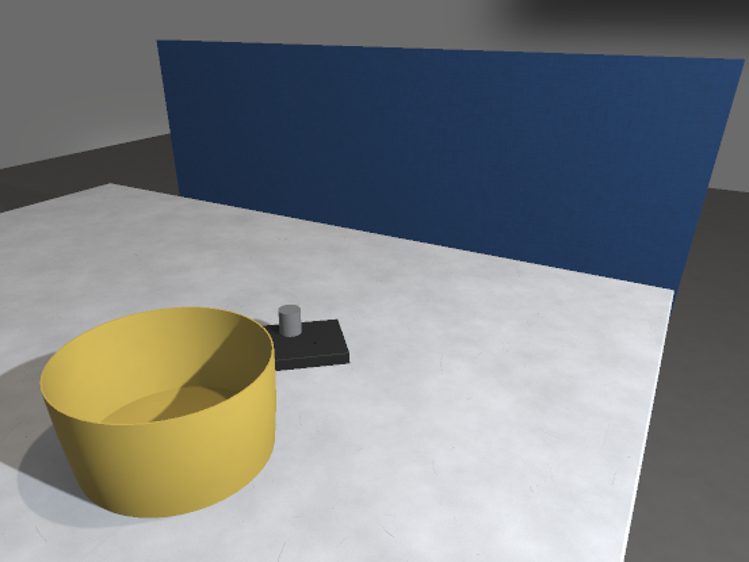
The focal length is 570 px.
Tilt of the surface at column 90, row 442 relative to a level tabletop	88 deg
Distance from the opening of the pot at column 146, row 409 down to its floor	7.3 cm
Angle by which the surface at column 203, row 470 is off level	86 deg
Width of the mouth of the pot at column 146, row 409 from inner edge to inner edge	14.8 cm
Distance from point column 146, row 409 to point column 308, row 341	15.6 cm
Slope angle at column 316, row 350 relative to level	2 deg
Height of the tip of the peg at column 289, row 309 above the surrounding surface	2.4 cm
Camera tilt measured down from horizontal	24 deg
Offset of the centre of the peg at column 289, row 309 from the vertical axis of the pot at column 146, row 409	16.9 cm
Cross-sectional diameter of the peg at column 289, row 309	2.1 cm
